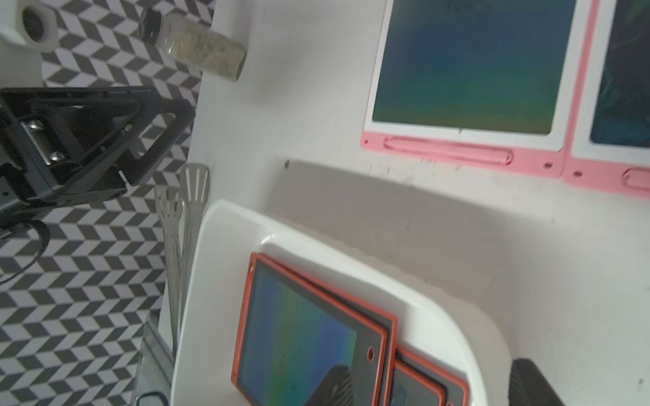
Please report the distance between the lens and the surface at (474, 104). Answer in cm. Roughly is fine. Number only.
22

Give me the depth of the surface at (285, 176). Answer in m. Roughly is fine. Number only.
0.40

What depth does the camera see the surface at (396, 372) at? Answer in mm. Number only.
257

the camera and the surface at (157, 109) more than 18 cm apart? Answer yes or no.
Yes

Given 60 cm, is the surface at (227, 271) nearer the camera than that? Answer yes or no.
Yes

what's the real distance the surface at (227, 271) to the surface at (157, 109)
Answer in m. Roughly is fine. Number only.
0.20

